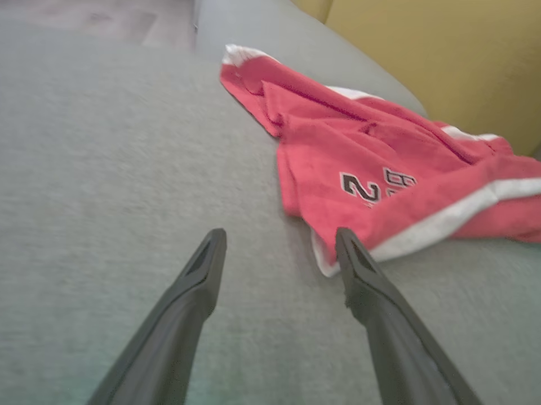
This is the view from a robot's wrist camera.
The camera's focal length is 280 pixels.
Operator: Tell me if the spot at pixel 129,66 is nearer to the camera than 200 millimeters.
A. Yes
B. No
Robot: B.
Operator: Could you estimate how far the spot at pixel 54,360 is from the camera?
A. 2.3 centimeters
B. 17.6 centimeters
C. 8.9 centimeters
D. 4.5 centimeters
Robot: C.
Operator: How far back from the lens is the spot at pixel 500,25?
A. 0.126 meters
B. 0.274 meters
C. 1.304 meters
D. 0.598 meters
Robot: D.
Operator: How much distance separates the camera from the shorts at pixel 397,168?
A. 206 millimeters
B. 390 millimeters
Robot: A.
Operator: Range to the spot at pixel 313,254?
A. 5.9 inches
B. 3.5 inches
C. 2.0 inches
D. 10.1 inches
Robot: A.
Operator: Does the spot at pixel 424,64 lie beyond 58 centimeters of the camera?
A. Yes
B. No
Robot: A.
